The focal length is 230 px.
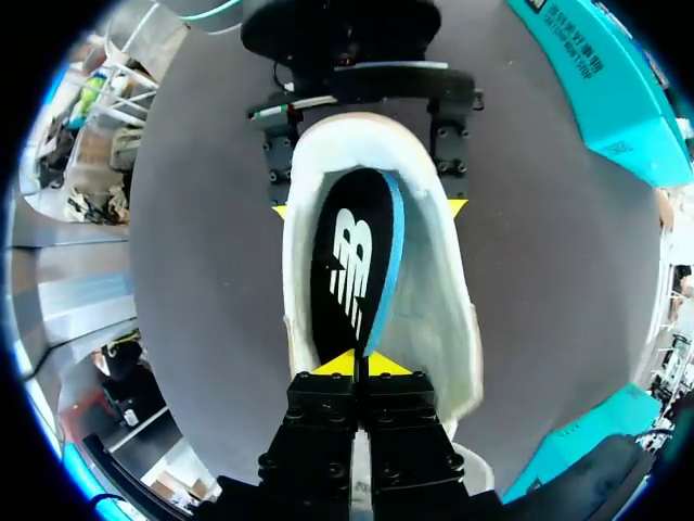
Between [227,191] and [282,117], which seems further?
[227,191]

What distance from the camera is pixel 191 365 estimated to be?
0.217 metres

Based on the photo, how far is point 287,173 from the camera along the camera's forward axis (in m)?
0.126

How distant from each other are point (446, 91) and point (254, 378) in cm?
29.0

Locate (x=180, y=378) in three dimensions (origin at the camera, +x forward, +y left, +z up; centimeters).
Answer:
(22.4, 26.5, -16.2)

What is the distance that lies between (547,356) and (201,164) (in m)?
0.444

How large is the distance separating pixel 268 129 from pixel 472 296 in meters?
0.199

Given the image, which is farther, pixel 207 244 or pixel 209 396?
pixel 209 396

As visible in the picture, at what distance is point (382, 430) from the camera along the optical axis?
61mm

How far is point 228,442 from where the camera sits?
0.230 meters

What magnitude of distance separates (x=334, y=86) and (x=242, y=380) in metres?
0.278

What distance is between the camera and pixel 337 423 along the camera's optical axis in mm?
65

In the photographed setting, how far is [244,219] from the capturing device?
7.49 inches

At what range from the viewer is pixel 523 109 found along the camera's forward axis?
0.152 metres

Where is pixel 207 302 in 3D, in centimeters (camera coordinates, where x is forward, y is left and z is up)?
(20.4, 16.6, -3.8)

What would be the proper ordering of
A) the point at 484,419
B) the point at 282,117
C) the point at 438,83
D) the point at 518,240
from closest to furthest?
the point at 438,83 → the point at 282,117 → the point at 518,240 → the point at 484,419

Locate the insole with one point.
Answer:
[350, 267]

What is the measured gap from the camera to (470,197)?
0.171 metres
